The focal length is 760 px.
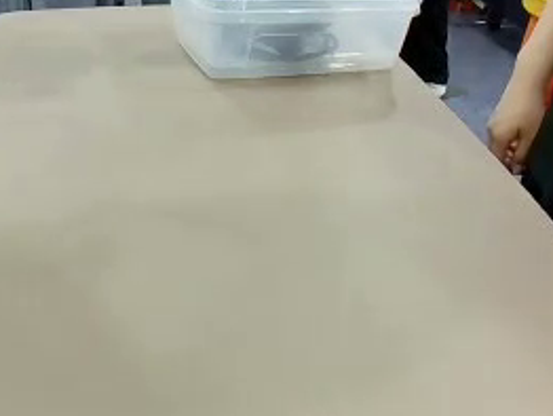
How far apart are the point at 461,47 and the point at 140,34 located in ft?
9.451

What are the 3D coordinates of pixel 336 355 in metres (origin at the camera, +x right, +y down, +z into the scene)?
(0.048, 0.116, 0.597)

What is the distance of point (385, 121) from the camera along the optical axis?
94.5 centimetres

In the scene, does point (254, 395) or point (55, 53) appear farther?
point (55, 53)

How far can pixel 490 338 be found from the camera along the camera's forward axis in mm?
635

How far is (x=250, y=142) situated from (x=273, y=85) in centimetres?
16.1

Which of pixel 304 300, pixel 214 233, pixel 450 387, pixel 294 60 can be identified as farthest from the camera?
pixel 294 60

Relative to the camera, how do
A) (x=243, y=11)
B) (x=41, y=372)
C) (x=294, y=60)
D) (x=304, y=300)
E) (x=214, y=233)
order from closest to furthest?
(x=41, y=372)
(x=304, y=300)
(x=214, y=233)
(x=243, y=11)
(x=294, y=60)

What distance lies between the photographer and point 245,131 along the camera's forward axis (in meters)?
0.881

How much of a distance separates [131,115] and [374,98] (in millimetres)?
322

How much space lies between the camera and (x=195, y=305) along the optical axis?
0.627 meters

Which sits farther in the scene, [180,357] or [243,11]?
[243,11]

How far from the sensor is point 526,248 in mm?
754

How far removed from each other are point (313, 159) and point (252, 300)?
0.252 meters

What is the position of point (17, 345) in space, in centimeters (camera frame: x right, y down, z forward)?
(-20.0, 10.4, 56.3)

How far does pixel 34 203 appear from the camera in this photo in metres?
0.721

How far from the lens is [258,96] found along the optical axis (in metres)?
0.965

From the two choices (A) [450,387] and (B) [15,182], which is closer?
(A) [450,387]

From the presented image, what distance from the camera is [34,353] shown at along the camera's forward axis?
1.834 ft

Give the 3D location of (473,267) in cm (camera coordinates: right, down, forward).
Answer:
(19.0, 5.4, 71.7)

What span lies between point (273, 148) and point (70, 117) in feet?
0.785

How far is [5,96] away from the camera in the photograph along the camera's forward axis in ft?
2.952

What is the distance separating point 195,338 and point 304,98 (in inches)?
18.17
